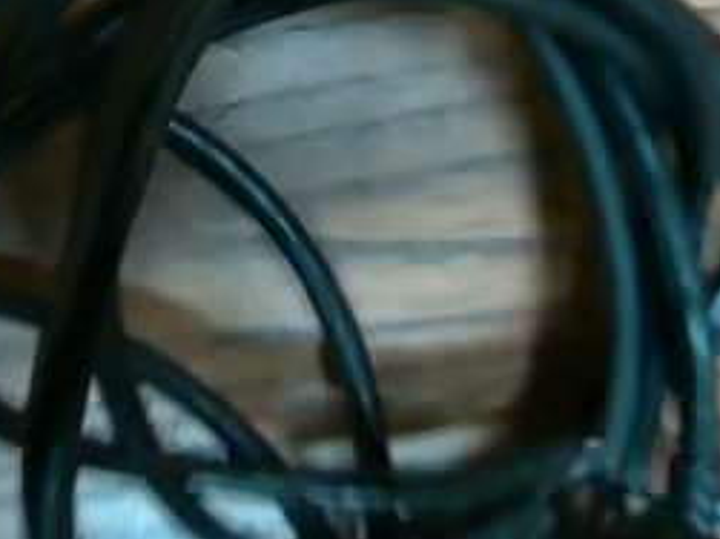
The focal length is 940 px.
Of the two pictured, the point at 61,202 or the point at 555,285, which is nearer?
the point at 61,202

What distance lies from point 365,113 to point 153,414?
50mm

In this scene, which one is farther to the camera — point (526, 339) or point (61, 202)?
point (526, 339)

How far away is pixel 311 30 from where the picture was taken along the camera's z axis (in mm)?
121

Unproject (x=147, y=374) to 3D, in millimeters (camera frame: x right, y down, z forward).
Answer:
(-29, 14, 125)

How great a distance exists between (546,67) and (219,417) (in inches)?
2.41

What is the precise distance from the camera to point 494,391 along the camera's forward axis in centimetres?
14.1

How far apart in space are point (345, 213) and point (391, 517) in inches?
1.66

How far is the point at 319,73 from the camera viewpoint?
12.3 cm

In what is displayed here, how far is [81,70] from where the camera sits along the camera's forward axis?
107 mm

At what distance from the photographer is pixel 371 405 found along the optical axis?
0.133m

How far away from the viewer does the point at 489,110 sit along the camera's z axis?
5.10 inches

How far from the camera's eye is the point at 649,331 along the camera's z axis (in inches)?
5.10

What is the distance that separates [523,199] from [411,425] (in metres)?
0.035

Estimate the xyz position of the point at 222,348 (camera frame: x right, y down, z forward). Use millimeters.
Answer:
(-19, 11, 130)

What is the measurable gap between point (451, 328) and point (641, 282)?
0.025 metres

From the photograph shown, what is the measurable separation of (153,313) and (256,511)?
0.032 metres

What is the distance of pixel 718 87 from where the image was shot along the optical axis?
11.8 centimetres

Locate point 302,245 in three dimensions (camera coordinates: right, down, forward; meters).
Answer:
(-0.008, -0.003, 0.126)

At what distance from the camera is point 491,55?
0.418 feet
